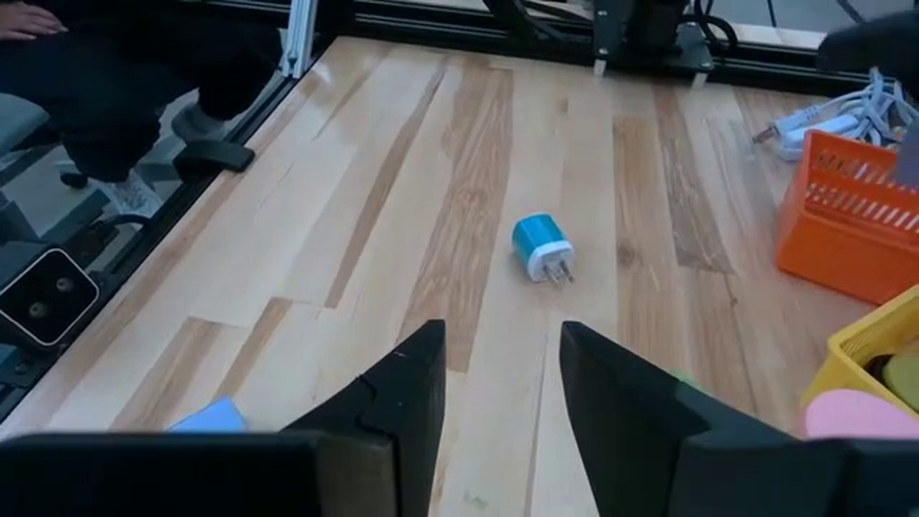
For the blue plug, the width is 0.033 meters.
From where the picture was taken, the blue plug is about 0.298 meters away.
